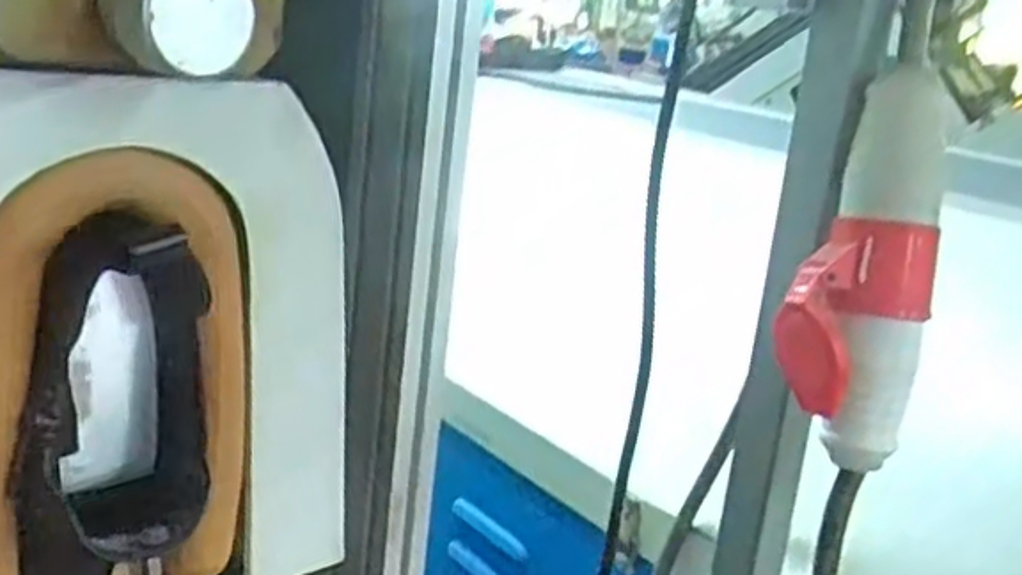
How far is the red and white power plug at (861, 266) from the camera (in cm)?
53.6
